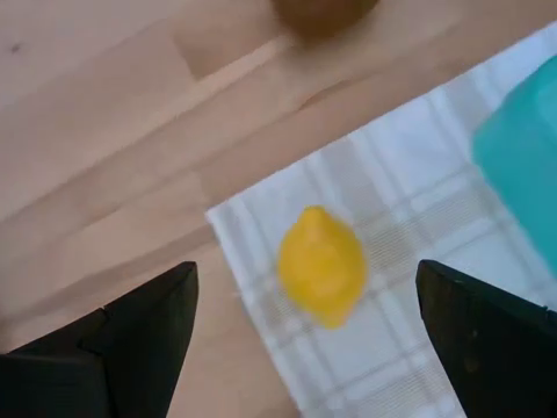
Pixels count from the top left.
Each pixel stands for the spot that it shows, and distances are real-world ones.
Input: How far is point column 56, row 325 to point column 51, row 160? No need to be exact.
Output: Best guess: 4 inches.
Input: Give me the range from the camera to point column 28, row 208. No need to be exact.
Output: I'd estimate 8 inches.
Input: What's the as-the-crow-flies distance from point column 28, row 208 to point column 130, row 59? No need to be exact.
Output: It comes to 4 inches.
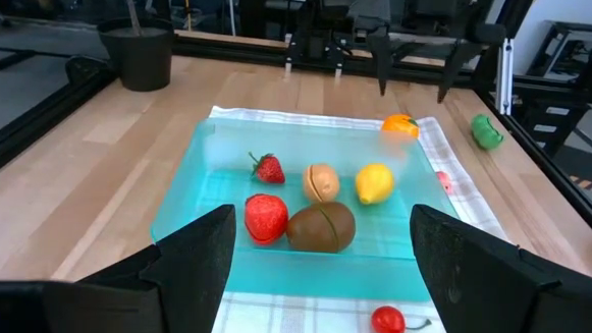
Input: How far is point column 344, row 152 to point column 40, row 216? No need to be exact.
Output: Best guess: 13 inches.
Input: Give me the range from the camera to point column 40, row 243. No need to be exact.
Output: I'd estimate 12 inches.
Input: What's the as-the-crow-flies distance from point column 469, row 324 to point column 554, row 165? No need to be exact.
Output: It comes to 22 inches.
